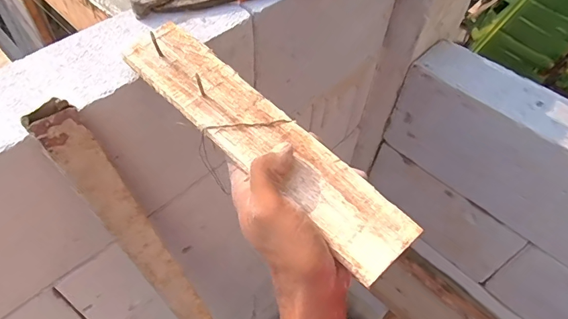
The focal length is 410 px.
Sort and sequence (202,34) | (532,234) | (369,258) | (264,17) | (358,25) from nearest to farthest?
1. (369,258)
2. (202,34)
3. (264,17)
4. (358,25)
5. (532,234)

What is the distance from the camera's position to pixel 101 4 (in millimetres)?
1550

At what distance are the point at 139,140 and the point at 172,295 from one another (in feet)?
0.743

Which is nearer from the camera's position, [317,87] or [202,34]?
[202,34]

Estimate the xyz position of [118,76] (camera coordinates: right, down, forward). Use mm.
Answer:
(-147, -74, 355)

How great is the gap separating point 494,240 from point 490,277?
4.10 inches

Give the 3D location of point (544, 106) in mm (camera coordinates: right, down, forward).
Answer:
(379, -78, 643)

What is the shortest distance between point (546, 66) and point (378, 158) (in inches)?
58.76

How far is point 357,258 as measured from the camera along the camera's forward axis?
270mm

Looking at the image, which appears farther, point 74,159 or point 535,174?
point 535,174

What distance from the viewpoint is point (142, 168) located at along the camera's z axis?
1.356 feet

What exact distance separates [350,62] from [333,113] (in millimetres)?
92

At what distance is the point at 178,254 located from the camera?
612 millimetres

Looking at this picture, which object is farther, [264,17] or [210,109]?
[264,17]

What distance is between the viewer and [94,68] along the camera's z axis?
1.179ft

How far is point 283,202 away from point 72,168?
0.609 feet

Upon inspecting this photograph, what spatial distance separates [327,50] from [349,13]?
0.187 feet

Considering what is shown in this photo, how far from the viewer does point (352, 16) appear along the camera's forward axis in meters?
0.581

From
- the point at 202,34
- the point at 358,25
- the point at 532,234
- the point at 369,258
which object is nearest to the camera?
the point at 369,258

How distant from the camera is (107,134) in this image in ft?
1.176

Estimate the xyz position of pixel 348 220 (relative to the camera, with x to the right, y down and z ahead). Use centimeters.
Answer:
(4.2, 4.1, 28.3)

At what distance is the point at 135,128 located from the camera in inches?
14.81

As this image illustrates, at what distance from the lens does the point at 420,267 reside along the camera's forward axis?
98.2 cm
